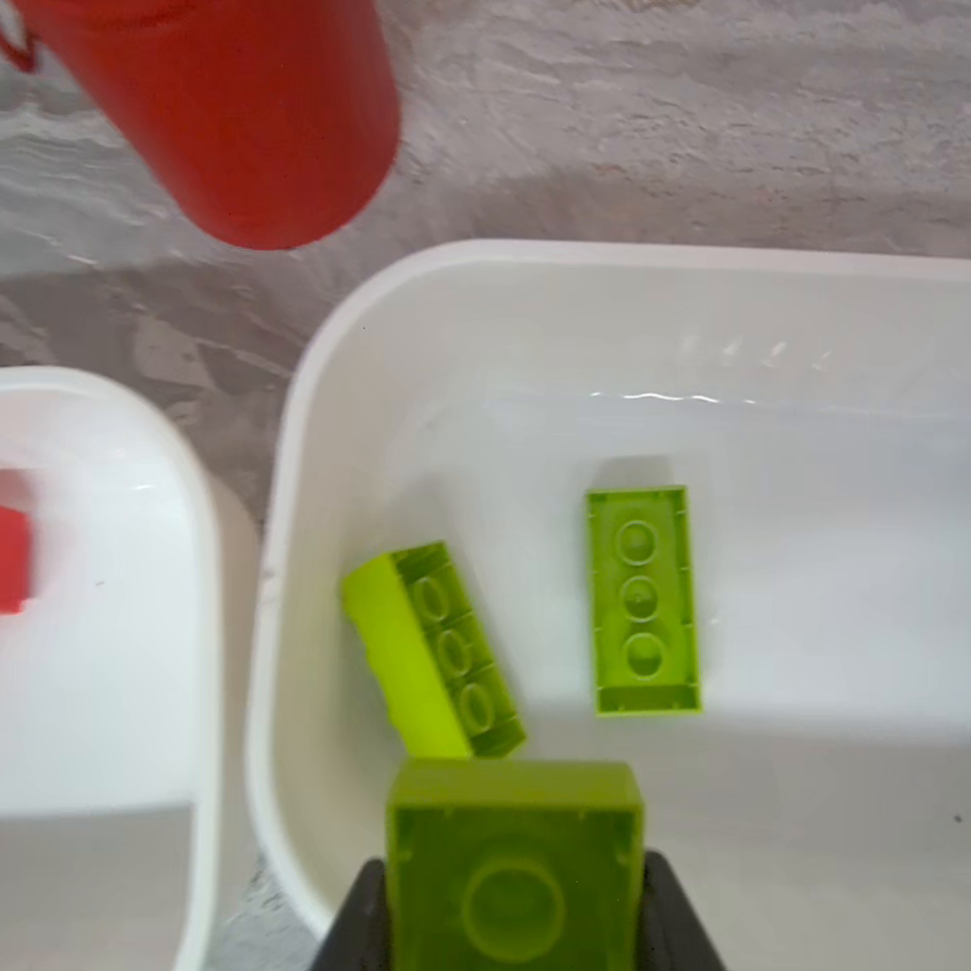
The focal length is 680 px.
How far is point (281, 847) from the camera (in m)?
0.151
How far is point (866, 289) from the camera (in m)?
0.170
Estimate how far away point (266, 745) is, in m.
0.153
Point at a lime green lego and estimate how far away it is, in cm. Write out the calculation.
Pixel: (515, 839)
Opposite edges: (391, 943), (635, 943)
Span in the image = 635 - 391 = 244 px
Physical span ≈ 2.8 cm
Depth = focal length × physical span / span in the image = 680 × 2.8 / 244 = 7.8 cm
